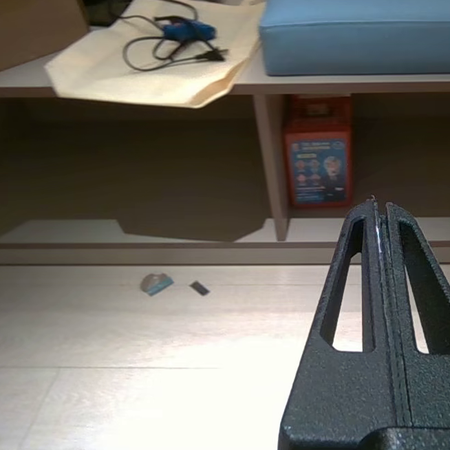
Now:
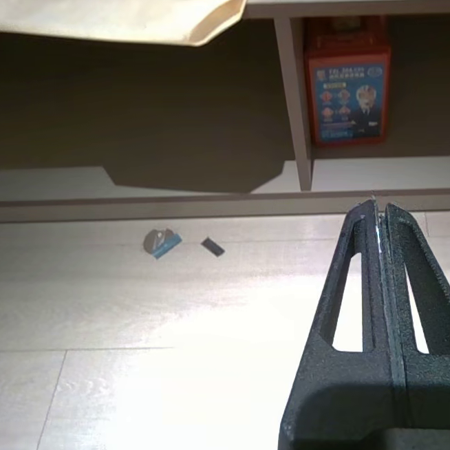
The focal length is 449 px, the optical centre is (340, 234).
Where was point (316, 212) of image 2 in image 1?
[289, 262]
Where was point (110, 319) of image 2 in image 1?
[102, 343]
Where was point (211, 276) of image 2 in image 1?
[195, 311]
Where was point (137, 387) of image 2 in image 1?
[117, 400]
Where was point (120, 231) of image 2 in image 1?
[122, 273]
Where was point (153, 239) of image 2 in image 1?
[149, 281]
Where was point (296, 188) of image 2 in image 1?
[273, 238]
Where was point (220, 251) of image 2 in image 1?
[205, 292]
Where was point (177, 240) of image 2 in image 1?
[170, 282]
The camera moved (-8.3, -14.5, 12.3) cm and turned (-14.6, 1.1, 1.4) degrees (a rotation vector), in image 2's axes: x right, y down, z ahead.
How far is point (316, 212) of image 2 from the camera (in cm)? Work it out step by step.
In image 1: (289, 262)
Lens distortion: small
Without the rotation = (289, 262) rotated by (14.6, -1.1, -1.4) degrees = (279, 148)
Parallax in y = 148 − 212 = -64 px
Pixels from centre = 148 − 234 = -86 px
Depth = (focal length × move down − pixels from centre × move ahead) / parallax = (449 × (-14.5) − (-86) × 12.3) / (-64) = (-6510.5 − (-1057.8)) / (-64) = -5452.7 / (-64) = 85.2 cm
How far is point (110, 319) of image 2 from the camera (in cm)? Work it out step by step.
In image 1: (102, 343)
Lens distortion: small
Without the rotation = (102, 343) rotated by (14.6, -1.1, -1.4) degrees = (99, 233)
Parallax in y = 233 − 319 = -86 px
Pixels from centre = 233 − 234 = -1 px
Depth = (focal length × move down − pixels from centre × move ahead) / parallax = (449 × (-14.5) − (-1) × 12.3) / (-86) = (-6510.5 − (-12.3)) / (-86) = -6498.2 / (-86) = 75.6 cm
